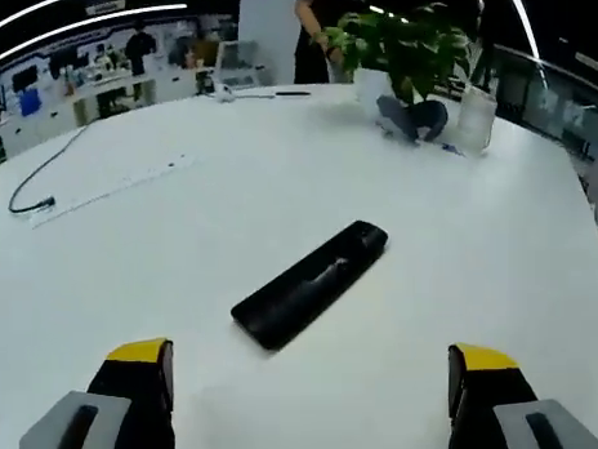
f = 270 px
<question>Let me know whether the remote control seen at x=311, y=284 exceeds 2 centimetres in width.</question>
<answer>yes</answer>
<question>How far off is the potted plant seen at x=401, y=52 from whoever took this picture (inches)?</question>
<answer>19.4 inches</answer>
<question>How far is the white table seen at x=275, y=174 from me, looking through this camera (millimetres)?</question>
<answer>355 millimetres</answer>
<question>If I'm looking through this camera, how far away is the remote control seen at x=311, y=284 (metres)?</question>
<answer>0.189 metres</answer>
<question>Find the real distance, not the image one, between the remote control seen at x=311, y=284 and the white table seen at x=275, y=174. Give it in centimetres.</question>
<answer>19.9 centimetres</answer>
